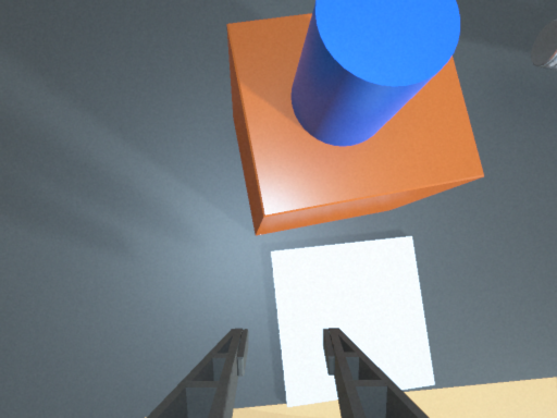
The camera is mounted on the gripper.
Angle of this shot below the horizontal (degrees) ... 80
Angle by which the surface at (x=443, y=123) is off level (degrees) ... 0
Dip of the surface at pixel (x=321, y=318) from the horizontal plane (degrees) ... 0
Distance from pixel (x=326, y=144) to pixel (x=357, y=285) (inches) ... 3.3
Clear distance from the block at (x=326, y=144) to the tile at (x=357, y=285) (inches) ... 0.3
